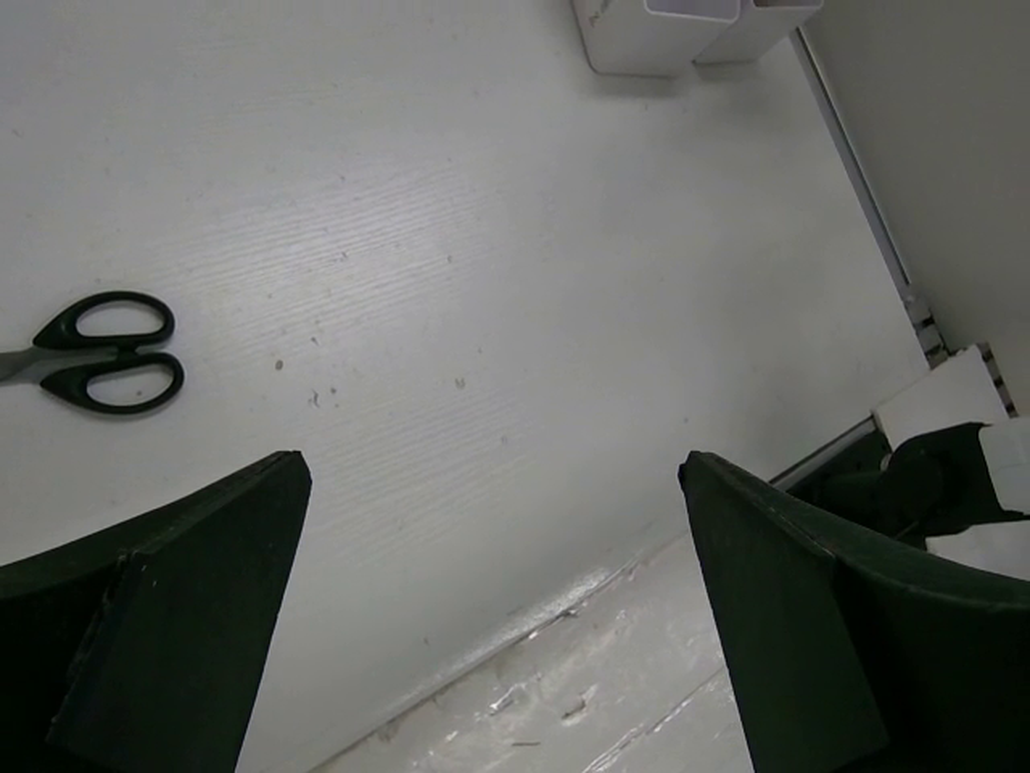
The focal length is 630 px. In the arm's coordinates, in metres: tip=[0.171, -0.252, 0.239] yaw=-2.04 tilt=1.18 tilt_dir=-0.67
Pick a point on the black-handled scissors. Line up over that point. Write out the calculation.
Black-handled scissors: pixel (58, 345)
Spot straight below the gripper: (336, 516)
Error right in the image ≈ -0.140 m
Error up in the image ≈ 0.079 m
Image right, in the arm's axes = (cos(yaw), sin(yaw)) = (cos(-2.04), sin(-2.04)) = (-0.452, -0.892)
Image up, in the arm's axes = (-sin(yaw), cos(yaw)) = (0.892, -0.452)
Move = error right × image right + error up × image up = -0.140 × (-0.452, -0.892) + 0.079 × (0.892, -0.452) = (0.134, 0.089) m
Target = tip + move = (0.171, -0.252) + (0.134, 0.089) = (0.305, -0.163) m
Distance to move = √(0.134² + 0.089²) = 0.161 m
Lined up to begin with (within 0.02 m)? 0.161 ≥ 0.02, so no
